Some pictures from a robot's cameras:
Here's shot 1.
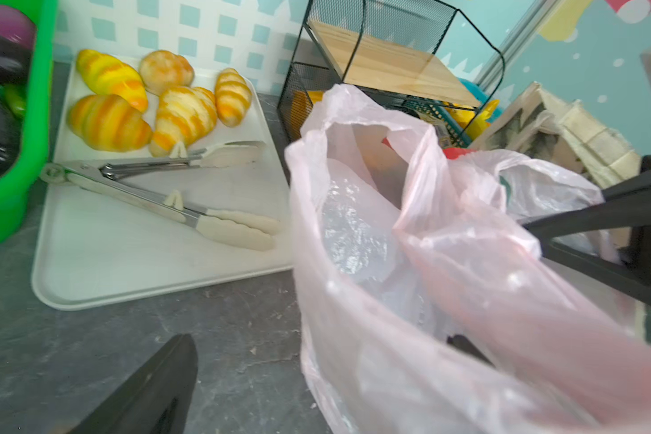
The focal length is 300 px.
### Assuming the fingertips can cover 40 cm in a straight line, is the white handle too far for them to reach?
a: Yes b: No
b

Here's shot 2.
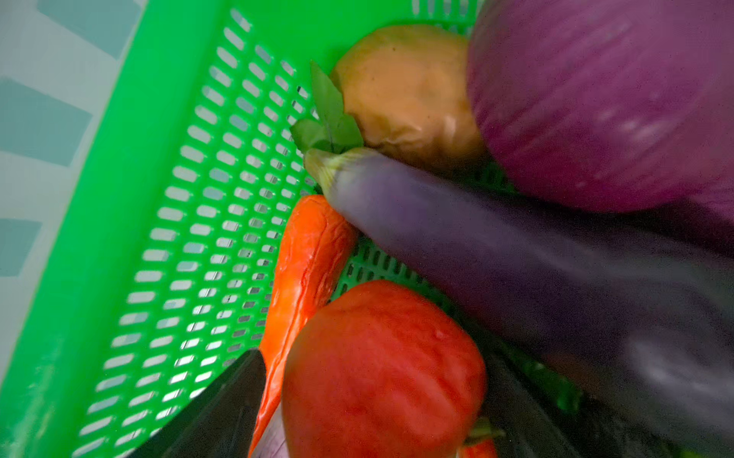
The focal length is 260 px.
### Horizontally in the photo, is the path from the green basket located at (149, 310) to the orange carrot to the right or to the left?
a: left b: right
b

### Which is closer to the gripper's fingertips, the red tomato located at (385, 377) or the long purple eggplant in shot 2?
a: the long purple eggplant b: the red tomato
b

